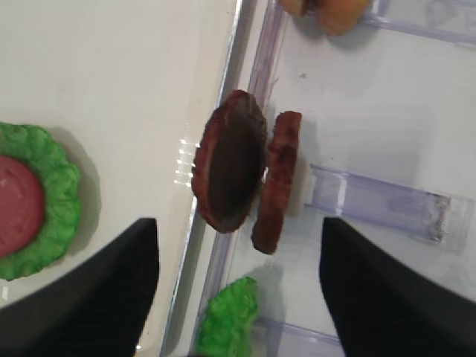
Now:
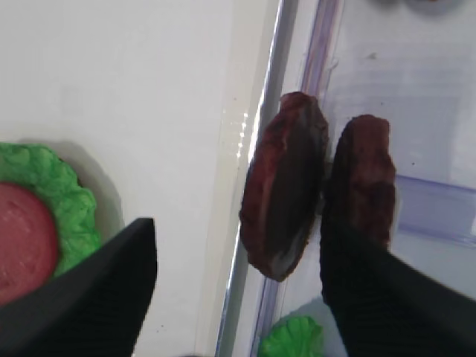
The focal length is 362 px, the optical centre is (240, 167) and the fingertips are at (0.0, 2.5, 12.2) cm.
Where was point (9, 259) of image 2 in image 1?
[1, 220]
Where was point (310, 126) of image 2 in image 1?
[249, 116]
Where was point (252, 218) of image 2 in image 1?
[199, 169]
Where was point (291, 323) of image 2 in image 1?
[234, 286]
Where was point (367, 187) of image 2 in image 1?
[278, 148]
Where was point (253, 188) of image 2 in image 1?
[202, 149]
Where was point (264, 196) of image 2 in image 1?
[209, 152]
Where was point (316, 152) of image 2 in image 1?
[256, 140]
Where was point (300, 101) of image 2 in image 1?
[239, 94]
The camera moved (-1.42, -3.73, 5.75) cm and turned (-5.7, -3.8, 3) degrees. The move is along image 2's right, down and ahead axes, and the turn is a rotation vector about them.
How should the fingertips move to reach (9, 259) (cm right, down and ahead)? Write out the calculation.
Same point in image 1: (1, 220)
Lens distortion: small
Corrected for the turn = (1, 220) rotated by (5.7, 3.8, -3) degrees = (38, 193)
Parallax in y = 193 - 259 = -66 px
Pixels from centre = 193 - 167 = 26 px
Depth = (focal length × move down - pixels from centre × move ahead) / parallax = (362 × (-3.73) - 26 × 5.75) / (-66) = (-1350.26 - 149.5) / (-66) = -1499.76 / (-66) = 22.7 cm
Right of the camera ≈ -14.3 cm
Down from the camera ≈ 5.8 cm
From the fingertips = (right, down, depth) - fingertips = (-14.3, 5.8, 22.7) - (0.0, 2.5, 12.2) = (-14.3, 3.3, 10.5) cm
If I closed now, would that point be between the fingertips? no
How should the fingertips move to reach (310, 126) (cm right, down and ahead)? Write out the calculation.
Same point in image 1: (249, 116)
Lens distortion: small
Corrected for the turn = (249, 116) rotated by (5.7, 3.8, -3) degrees = (270, 77)
Parallax in y = 77 - 126 = -49 px
Pixels from centre = 77 - 167 = -90 px
Depth = (focal length × move down - pixels from centre × move ahead) / parallax = (362 × (-3.73) - (-90) × 5.75) / (-49) = (-1350.26 - (-517.5)) / (-49) = -832.76 / (-49) = 17.0 cm
Right of the camera = (x - centre x) × depth / focal length = (310 - 240) × 17.0 / 362 = 3.3 cm
Down from the camera = (y - centre y) × depth / focal length = (126 - 167) × 17.0 / 362 = -1.9 cm
From the fingertips = (right, down, depth) - fingertips = (3.3, -1.9, 17.0) - (0.0, 2.5, 12.2) = (3.3, -4.4, 4.8) cm
If I closed now, would that point be between the fingertips? no
